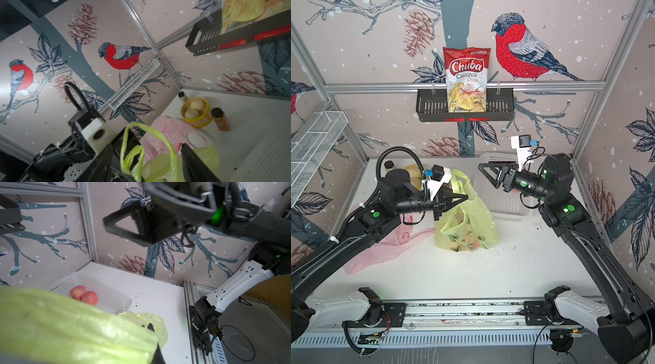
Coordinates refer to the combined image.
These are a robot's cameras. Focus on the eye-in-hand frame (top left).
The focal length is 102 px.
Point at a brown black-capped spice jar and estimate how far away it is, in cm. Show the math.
Pixel: (220, 120)
Opposite edges: (214, 107), (226, 131)
Apparent size = √((226 − 214)² + (131 − 107)²) = 27 px
Actual size ≈ 11.4 cm
Depth = focal length × actual size / apparent size = 102 × 11.4 / 27 = 43.1 cm
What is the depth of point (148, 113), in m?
0.881
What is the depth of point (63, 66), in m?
0.616
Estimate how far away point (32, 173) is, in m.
0.334
